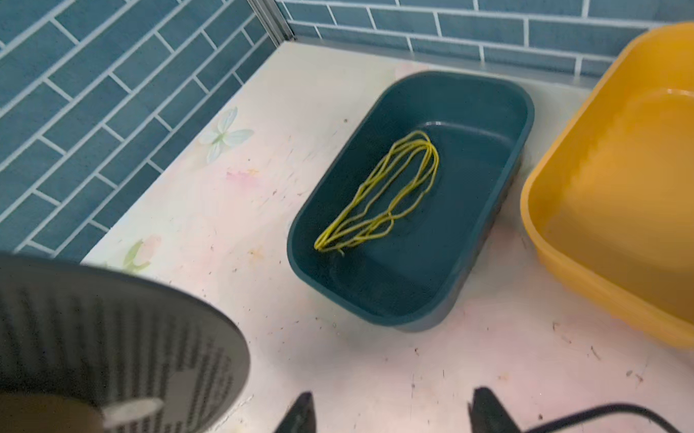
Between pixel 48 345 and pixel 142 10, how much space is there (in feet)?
2.019

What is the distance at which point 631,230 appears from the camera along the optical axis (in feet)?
0.845

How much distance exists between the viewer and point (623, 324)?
9.21 inches

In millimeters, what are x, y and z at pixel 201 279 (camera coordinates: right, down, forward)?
(-173, 72, 447)

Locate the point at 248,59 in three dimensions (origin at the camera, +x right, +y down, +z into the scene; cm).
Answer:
(-19.0, -29.2, 71.3)

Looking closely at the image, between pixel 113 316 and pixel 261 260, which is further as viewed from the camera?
pixel 261 260

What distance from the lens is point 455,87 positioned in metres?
0.353

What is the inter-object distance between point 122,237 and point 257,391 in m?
0.357

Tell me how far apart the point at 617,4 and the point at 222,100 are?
25.29 inches

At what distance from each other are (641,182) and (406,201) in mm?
215

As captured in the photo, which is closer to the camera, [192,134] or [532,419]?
[532,419]

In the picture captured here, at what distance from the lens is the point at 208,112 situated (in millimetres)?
696

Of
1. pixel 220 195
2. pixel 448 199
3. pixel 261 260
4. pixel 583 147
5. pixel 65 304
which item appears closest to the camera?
pixel 65 304

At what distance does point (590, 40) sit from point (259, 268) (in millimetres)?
441

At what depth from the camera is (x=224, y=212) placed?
1.625ft

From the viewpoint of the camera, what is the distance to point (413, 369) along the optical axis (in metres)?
0.286

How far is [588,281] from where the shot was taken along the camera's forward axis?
0.670 ft

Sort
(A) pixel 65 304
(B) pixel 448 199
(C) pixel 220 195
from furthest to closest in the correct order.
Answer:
(C) pixel 220 195
(B) pixel 448 199
(A) pixel 65 304

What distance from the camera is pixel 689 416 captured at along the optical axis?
0.196 m

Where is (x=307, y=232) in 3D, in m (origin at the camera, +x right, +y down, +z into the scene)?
(-0.035, 0.014, 0.339)

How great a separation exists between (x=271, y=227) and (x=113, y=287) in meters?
0.340

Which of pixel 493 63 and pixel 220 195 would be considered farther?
pixel 220 195

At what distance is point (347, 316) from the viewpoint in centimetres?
33.7
